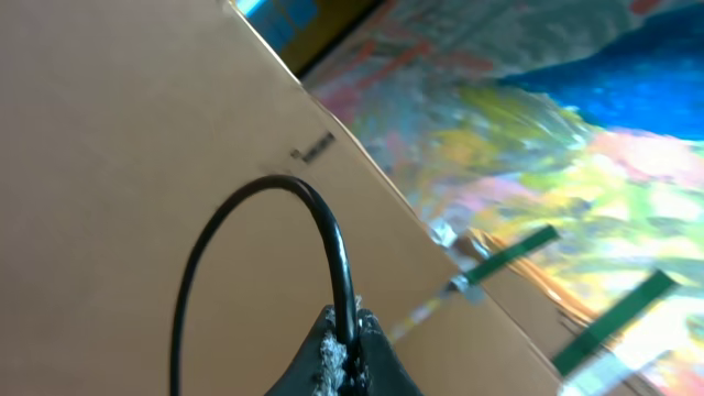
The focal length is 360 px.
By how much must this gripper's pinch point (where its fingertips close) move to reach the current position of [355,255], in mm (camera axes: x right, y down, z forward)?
(6, 89, 677)

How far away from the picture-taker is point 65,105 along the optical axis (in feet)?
1.349

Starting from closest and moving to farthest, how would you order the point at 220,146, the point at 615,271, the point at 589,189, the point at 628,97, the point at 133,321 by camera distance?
the point at 220,146, the point at 133,321, the point at 615,271, the point at 589,189, the point at 628,97

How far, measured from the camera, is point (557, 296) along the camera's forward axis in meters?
0.870

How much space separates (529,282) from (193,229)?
814 mm

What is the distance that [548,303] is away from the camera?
2.864 feet

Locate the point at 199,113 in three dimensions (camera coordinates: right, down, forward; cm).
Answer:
(-20.8, -11.5, 48.1)

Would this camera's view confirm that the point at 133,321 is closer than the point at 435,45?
Yes

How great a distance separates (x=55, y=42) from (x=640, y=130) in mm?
1259

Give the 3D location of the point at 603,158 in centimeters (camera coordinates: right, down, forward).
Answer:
(69.9, -11.1, 99.0)

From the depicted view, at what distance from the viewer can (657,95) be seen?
997 mm

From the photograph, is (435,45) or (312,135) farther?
(435,45)

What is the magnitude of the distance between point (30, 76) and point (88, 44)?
0.070 m

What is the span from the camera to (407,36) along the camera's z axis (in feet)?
6.288

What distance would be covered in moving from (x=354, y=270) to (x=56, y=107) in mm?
584

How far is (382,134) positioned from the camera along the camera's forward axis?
5.324 feet

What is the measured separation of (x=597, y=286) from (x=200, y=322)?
887 millimetres

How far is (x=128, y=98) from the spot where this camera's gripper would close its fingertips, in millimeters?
464

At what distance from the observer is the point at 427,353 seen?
956mm

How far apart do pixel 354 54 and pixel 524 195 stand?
1.491 meters

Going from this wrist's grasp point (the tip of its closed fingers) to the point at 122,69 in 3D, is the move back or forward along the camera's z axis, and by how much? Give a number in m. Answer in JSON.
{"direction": "forward", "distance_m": 0.322}

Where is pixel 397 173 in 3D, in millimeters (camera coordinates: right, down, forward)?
(176, -101, 1424)

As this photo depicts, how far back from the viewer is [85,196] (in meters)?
0.474

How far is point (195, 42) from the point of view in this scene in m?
0.436

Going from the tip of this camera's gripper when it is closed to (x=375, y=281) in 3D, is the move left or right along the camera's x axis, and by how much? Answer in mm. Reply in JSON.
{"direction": "right", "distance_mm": 54}

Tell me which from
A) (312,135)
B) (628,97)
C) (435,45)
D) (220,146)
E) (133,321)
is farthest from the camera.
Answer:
(435,45)
